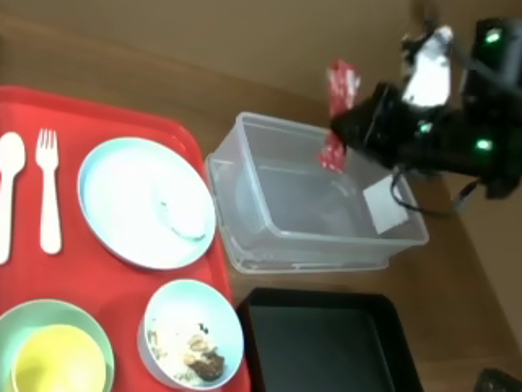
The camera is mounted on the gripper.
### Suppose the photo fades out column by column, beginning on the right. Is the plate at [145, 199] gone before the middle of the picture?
no

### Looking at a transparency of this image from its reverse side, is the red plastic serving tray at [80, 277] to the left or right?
right

